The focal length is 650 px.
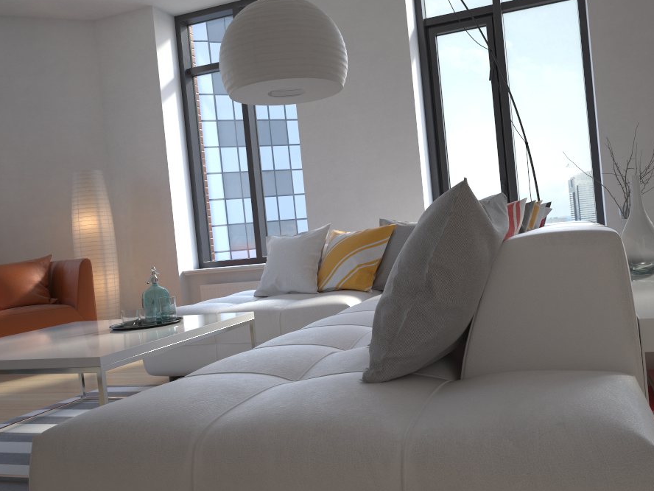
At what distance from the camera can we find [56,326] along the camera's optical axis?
3376 millimetres

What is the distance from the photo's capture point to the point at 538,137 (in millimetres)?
5208

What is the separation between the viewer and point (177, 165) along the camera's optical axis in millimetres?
6051

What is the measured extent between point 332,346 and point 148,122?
4448 millimetres

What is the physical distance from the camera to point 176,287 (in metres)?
5.94

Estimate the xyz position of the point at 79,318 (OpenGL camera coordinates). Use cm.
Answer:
(-183, -54, -487)

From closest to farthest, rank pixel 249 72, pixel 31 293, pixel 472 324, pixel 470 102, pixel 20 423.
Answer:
pixel 472 324, pixel 249 72, pixel 20 423, pixel 31 293, pixel 470 102

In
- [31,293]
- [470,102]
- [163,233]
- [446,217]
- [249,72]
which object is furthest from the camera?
[163,233]

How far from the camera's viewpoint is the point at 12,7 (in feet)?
18.6

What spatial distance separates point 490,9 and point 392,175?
1.55 m

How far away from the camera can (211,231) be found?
249 inches

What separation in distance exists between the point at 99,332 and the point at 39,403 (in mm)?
1078

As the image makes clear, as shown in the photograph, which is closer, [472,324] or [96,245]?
[472,324]

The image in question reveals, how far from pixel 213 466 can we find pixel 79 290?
4.00 metres

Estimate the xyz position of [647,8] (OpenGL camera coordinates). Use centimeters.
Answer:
(221, 163, -447)

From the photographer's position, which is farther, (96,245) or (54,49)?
(54,49)

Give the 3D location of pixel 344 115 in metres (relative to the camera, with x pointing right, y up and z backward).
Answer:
(0.14, 1.05, -5.30)

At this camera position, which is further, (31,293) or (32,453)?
(31,293)

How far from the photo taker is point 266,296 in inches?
171

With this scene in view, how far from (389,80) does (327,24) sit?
2.33 metres

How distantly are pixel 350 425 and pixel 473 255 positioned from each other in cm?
46

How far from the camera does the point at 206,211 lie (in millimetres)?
6331

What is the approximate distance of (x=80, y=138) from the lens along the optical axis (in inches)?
239
